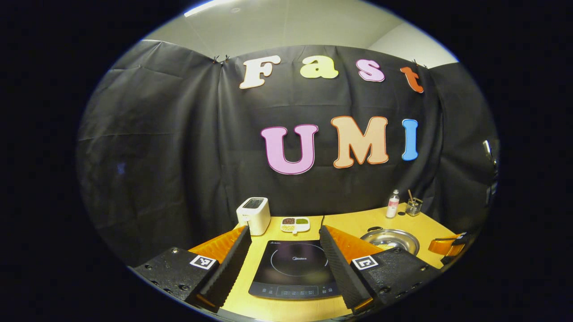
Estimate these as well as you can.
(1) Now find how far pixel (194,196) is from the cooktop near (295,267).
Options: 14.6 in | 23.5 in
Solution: 23.5 in
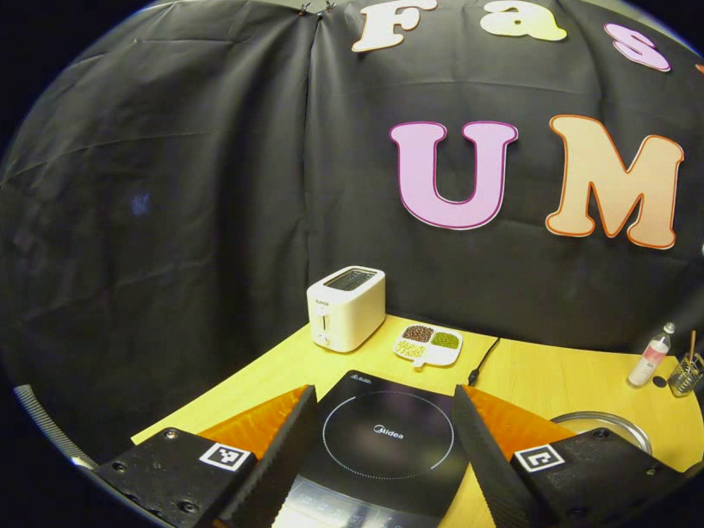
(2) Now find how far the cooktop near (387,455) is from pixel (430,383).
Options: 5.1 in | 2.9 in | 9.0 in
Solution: 9.0 in
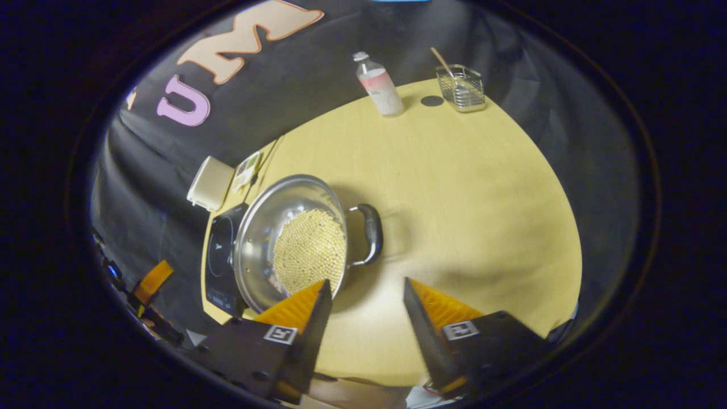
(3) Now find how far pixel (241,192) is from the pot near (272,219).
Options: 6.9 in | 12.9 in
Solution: 12.9 in
